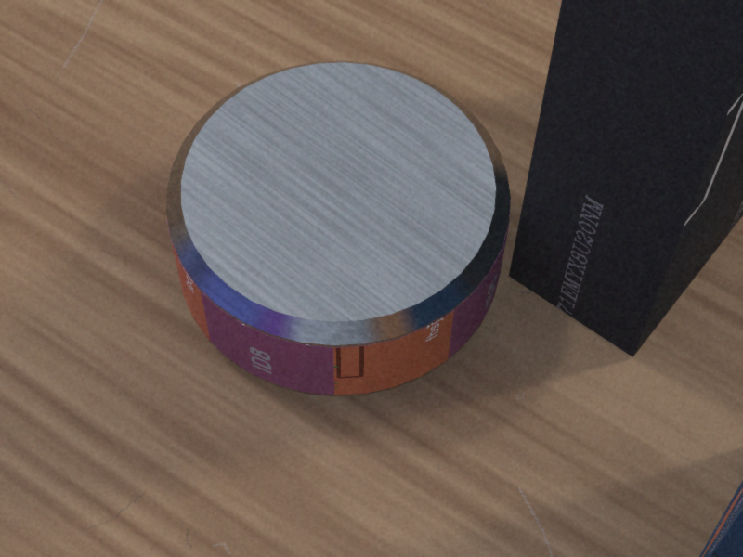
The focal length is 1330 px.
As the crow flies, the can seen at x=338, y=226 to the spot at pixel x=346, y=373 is 0.04 meters.
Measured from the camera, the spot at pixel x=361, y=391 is 0.33 meters away.
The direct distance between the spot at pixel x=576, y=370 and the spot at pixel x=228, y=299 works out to 0.09 meters.
